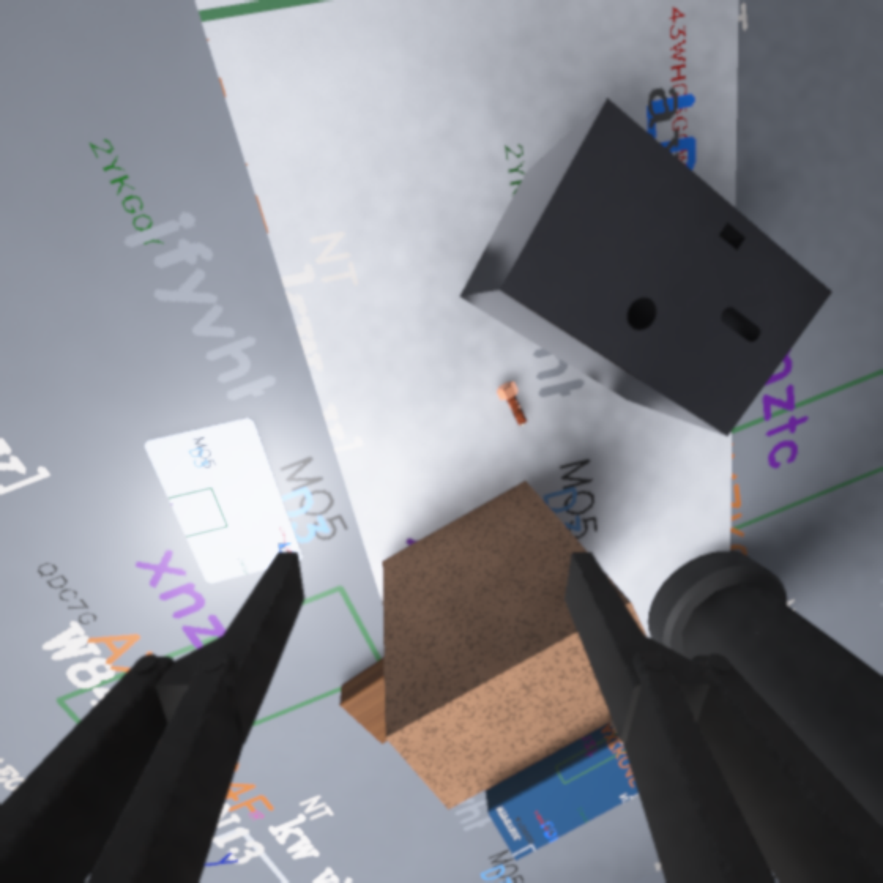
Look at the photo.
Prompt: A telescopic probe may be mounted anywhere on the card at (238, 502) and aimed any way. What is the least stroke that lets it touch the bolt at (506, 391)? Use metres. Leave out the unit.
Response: 0.13

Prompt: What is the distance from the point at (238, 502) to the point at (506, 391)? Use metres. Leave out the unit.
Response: 0.15

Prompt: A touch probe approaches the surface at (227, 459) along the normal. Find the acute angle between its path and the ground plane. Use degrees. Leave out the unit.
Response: 90

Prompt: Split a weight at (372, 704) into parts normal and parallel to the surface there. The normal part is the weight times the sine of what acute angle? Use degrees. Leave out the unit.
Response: 90

